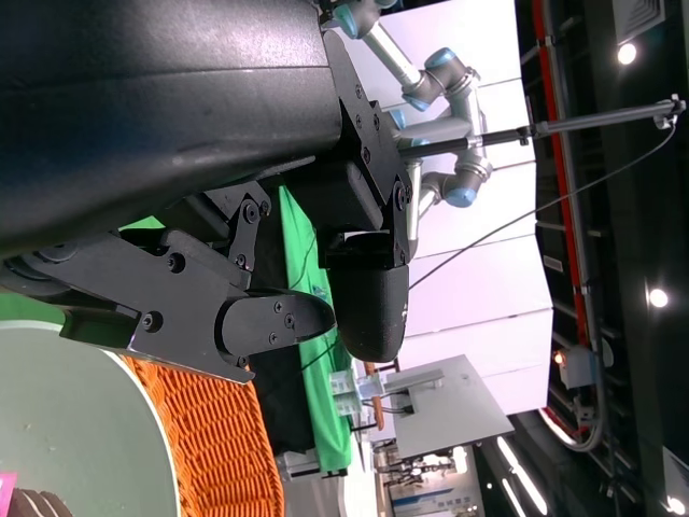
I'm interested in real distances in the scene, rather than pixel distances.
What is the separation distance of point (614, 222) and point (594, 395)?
207.7cm

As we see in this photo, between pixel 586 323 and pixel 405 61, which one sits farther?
pixel 586 323

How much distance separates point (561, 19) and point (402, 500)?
4.610 meters

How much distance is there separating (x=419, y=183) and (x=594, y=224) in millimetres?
2742

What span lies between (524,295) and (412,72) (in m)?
1.220

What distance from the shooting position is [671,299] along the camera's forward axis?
117.72 inches

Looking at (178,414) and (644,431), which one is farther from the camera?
(644,431)

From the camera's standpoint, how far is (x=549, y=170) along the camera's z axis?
11.951ft

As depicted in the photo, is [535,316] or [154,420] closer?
[154,420]

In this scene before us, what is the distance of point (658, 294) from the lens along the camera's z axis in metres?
2.995

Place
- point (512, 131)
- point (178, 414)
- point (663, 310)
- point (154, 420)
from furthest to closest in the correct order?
1. point (663, 310)
2. point (512, 131)
3. point (178, 414)
4. point (154, 420)

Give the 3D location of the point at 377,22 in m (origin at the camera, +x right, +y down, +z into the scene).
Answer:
(0.090, -0.815, 1.437)

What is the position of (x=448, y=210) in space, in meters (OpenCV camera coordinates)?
(0.457, -0.230, 1.988)

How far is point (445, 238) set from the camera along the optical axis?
2033 millimetres

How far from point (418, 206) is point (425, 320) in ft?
2.519

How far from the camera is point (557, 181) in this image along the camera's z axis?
3.544m

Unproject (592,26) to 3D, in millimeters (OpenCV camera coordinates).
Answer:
(1581, -1525, 2725)

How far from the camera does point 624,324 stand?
3379mm

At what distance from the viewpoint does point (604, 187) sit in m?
3.334

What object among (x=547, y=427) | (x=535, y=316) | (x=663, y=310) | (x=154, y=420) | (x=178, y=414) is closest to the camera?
(x=154, y=420)

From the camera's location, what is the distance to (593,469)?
180.92 inches

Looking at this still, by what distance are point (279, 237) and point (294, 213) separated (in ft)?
0.304

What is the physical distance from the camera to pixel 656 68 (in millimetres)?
2484
